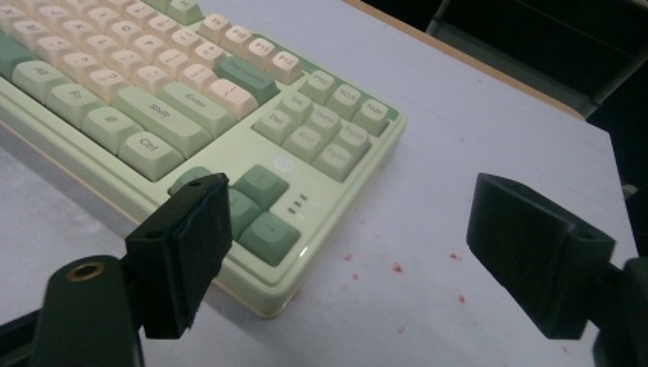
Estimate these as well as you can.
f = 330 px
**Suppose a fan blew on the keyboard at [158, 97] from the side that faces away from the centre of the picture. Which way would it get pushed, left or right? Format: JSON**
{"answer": "right"}

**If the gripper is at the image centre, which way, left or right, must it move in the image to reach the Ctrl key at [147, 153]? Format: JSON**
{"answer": "left"}

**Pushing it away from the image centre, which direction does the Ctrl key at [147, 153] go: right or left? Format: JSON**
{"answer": "left"}

